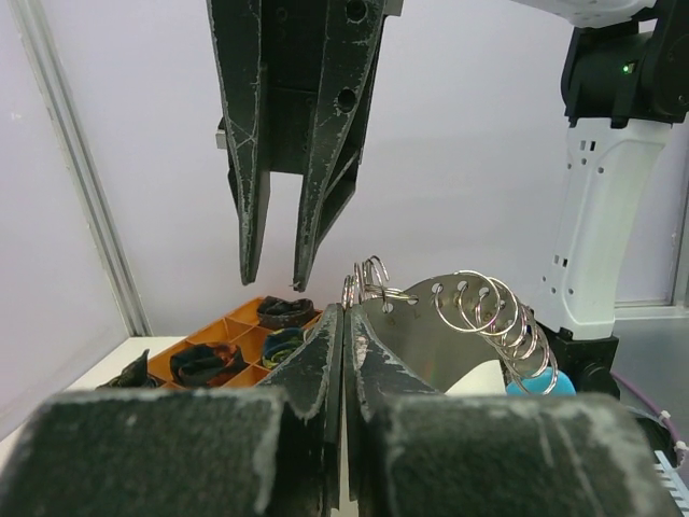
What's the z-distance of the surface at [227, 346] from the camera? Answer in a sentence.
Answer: That's 61.9 cm.
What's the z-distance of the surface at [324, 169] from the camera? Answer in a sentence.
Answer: That's 17.3 cm.
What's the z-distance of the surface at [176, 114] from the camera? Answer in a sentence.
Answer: That's 72.8 cm.
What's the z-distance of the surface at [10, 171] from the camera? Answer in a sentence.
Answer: That's 65.7 cm.
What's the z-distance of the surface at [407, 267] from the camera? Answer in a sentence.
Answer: That's 75.6 cm.
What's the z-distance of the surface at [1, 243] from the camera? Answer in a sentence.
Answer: That's 63.8 cm.
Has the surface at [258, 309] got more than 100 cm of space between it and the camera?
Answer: No.
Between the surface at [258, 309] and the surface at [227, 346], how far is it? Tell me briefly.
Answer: Somewhere around 10.9 cm.
